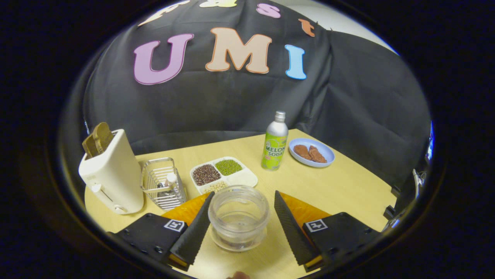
gripper aperture needed for the green bottle? [inches] Format: JSON Answer: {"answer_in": 2.2}
